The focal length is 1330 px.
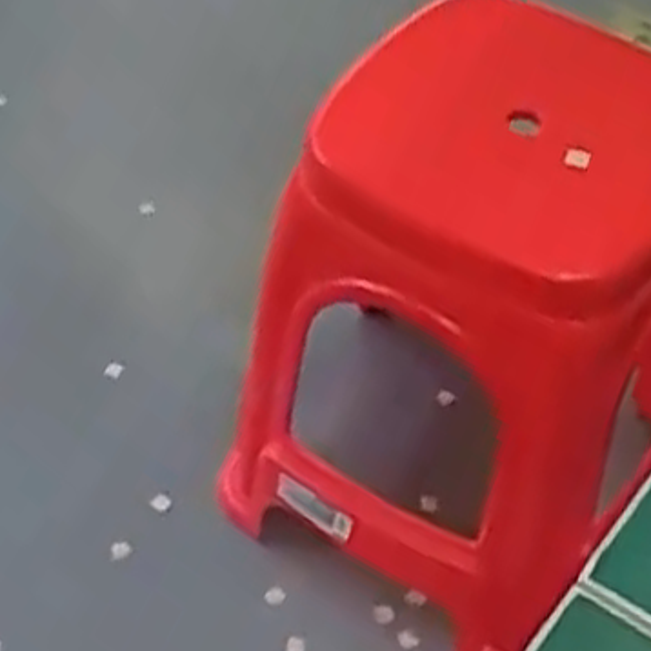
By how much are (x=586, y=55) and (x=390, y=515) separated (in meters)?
0.388

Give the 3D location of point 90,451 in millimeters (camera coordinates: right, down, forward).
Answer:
(-238, 128, 1362)

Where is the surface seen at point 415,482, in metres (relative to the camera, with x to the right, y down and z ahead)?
(0.094, 0.164, 1.390)

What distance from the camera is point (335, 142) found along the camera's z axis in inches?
45.01

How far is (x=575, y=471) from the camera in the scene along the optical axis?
0.925m

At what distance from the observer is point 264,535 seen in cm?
119.5

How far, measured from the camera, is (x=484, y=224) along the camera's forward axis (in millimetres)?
1072

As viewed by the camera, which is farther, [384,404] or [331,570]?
[384,404]

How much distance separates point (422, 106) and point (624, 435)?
0.411 m

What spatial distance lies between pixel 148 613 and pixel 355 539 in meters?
0.220

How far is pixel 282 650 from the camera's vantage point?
112.9 centimetres

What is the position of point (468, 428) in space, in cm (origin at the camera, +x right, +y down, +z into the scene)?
(14.2, 10.2, 132.2)

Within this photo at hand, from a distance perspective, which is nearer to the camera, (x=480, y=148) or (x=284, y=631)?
(x=480, y=148)

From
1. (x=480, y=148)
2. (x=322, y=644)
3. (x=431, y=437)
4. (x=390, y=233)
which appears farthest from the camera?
(x=431, y=437)

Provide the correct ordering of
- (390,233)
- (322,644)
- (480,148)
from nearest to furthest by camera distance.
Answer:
(390,233) < (480,148) < (322,644)

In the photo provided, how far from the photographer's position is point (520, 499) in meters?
0.960

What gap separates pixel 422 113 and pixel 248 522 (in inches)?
15.67

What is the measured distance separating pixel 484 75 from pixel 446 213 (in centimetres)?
13.1

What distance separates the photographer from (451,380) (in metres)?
1.304

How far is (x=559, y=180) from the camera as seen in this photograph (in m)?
0.986

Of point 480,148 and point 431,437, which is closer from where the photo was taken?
point 480,148

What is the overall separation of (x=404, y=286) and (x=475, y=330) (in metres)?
0.057

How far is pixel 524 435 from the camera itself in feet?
3.066
